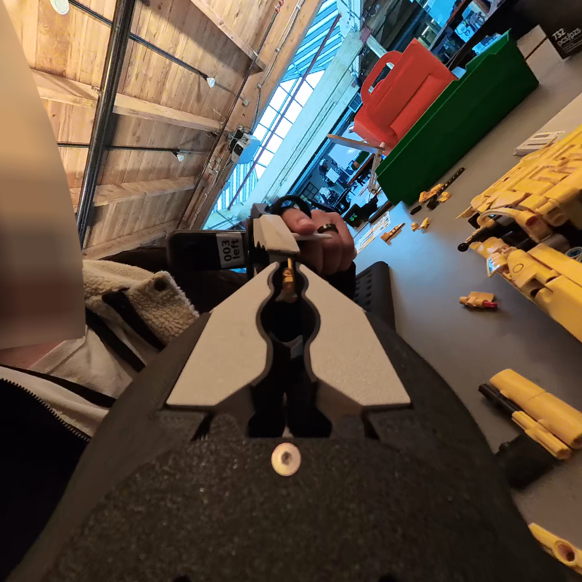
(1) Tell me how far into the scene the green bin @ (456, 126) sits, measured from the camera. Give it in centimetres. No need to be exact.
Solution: About 46 centimetres.
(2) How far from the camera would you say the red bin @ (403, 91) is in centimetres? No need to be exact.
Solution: About 89 centimetres.
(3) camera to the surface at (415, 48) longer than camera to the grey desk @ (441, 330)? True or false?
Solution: True.
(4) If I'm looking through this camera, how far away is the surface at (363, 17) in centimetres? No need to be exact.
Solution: About 481 centimetres.
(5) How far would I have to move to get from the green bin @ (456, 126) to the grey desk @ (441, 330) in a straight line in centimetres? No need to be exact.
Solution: About 46 centimetres.
